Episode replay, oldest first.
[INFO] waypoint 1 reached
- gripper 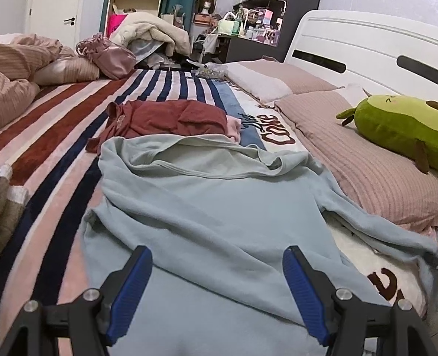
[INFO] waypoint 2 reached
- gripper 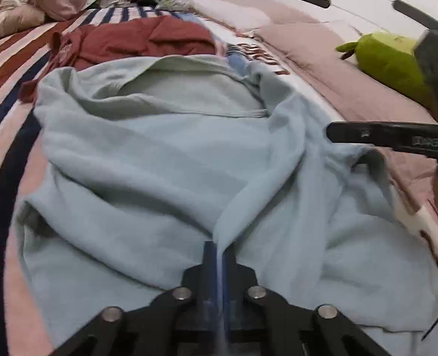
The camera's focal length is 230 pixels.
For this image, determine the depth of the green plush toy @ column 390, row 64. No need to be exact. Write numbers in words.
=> Thirty-five centimetres.
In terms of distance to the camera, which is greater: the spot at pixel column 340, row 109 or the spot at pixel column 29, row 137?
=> The spot at pixel column 340, row 109.
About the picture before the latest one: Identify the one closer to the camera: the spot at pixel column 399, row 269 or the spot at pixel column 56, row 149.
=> The spot at pixel column 399, row 269.
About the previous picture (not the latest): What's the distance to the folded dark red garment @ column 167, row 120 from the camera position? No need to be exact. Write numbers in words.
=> Forty-three centimetres.
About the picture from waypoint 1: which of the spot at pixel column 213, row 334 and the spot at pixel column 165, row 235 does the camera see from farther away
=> The spot at pixel column 165, row 235.
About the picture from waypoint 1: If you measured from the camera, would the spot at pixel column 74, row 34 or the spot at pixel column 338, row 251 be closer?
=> The spot at pixel column 338, row 251.
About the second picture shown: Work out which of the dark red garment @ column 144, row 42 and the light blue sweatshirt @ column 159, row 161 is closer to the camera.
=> The light blue sweatshirt.
